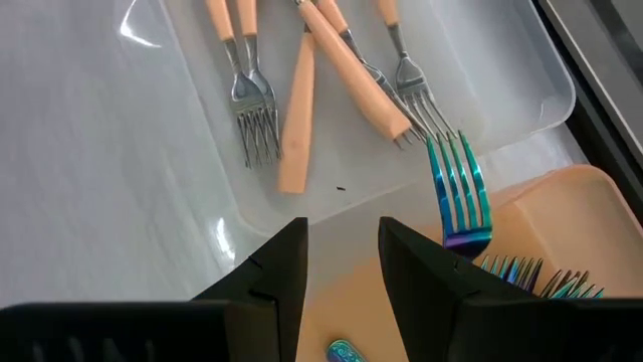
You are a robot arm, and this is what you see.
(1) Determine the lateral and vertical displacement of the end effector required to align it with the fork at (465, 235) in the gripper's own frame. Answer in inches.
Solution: It's 2.4 in right and 1.0 in down in the gripper's frame.
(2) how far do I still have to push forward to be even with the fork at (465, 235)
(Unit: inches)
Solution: Still 1.7 in.
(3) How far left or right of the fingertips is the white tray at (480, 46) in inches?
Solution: 4.0 in right, more or less.
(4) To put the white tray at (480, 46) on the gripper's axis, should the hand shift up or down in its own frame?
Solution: You'd move up.
